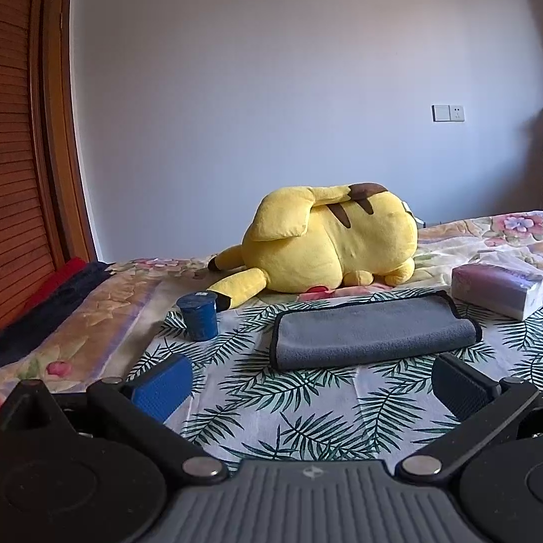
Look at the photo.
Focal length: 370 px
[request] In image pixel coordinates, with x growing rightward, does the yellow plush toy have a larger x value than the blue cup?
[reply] Yes
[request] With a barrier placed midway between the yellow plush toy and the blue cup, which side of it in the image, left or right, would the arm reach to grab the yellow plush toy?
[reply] Right
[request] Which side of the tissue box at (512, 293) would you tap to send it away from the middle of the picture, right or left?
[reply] Left
